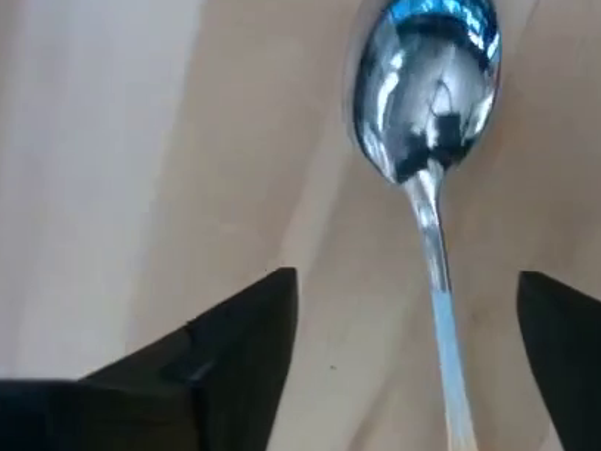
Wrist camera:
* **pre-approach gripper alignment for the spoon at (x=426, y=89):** right 0.4 cm; up 4.4 cm
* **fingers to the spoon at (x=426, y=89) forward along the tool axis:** 1.8 cm
